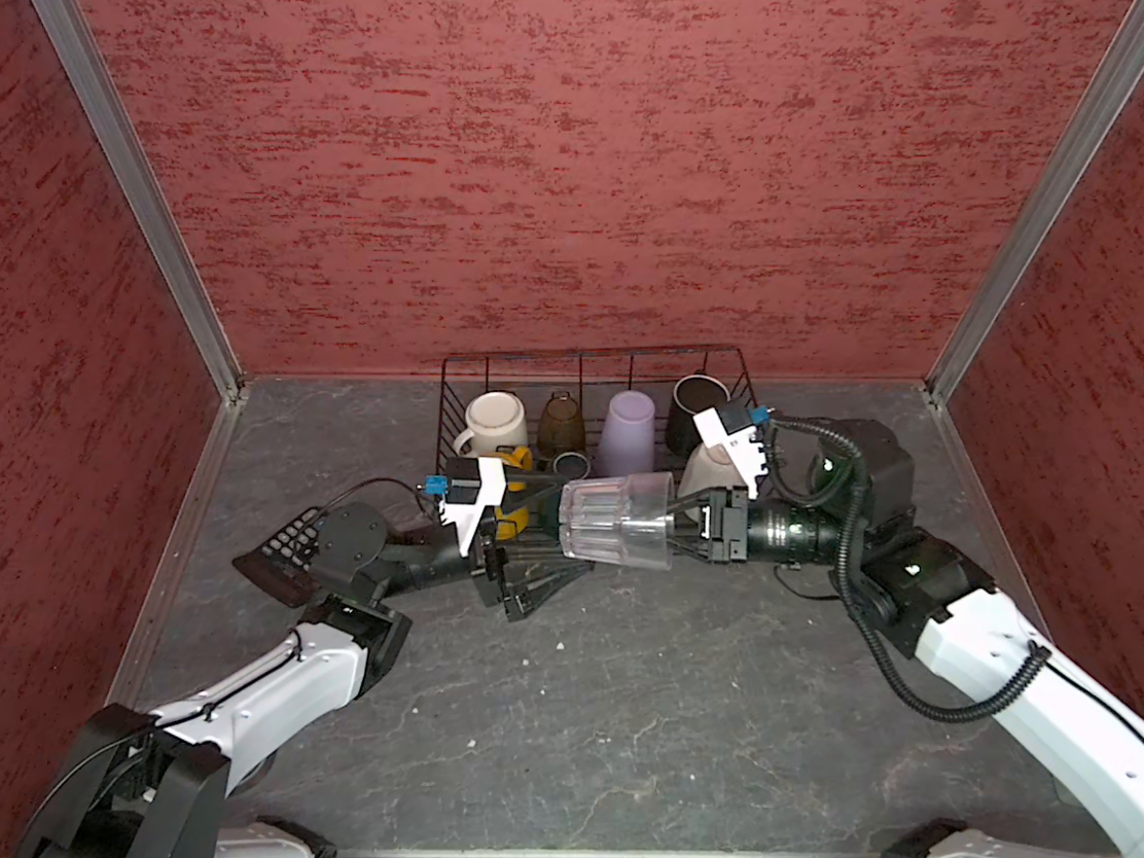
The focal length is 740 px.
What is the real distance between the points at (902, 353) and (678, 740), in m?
0.759
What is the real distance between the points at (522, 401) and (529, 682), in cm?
38.8
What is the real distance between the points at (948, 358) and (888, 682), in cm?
86.8
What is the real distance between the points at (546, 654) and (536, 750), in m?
0.118
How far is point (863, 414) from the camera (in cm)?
121.1
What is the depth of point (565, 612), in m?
0.975
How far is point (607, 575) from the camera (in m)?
1.007
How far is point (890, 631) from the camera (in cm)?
57.4
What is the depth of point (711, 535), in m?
0.640
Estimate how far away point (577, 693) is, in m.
0.904
